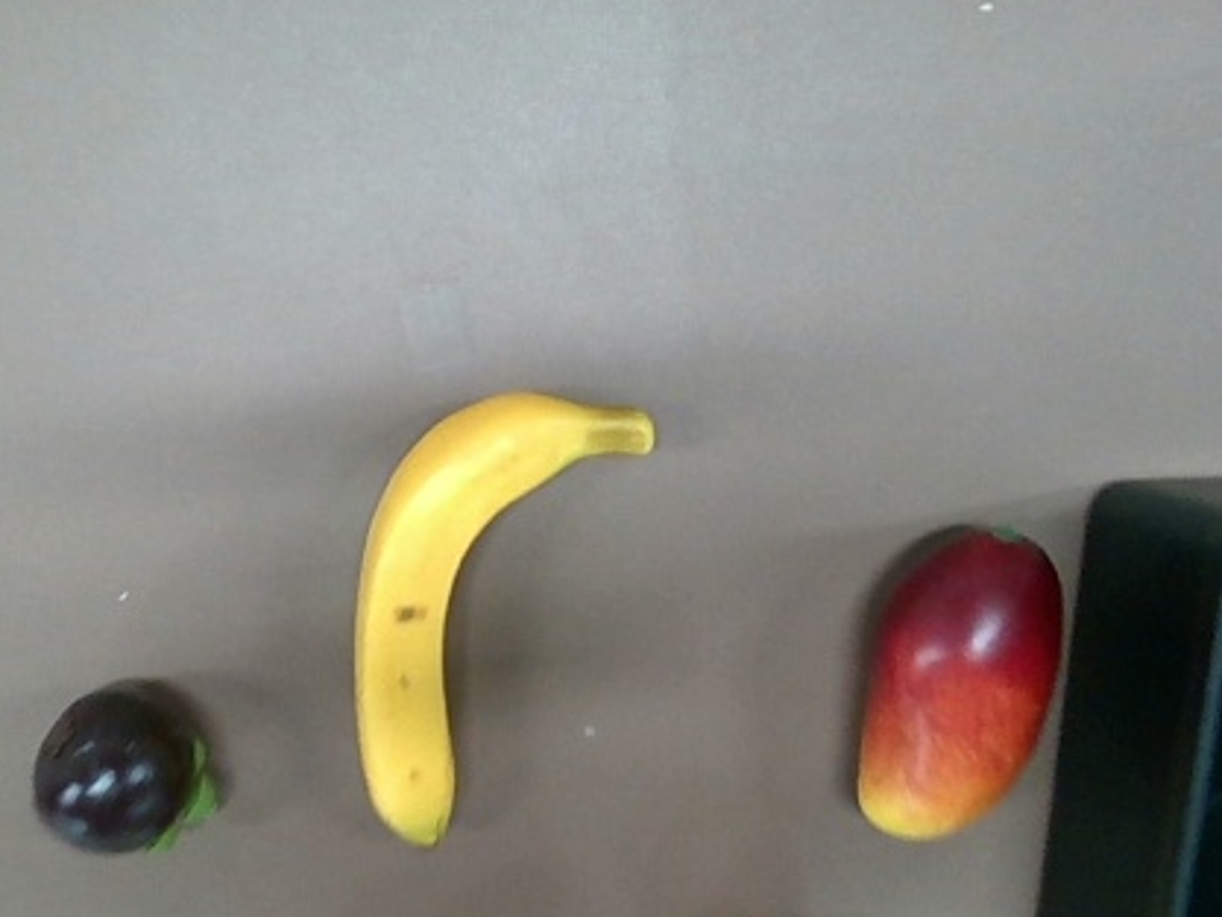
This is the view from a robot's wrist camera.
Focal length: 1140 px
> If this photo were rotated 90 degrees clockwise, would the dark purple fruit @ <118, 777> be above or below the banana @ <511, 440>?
above
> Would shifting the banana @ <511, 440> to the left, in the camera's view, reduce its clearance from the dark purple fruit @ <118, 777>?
yes
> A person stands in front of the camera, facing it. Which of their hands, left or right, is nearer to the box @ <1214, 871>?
left
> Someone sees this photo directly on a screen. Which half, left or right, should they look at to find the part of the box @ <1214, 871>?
right
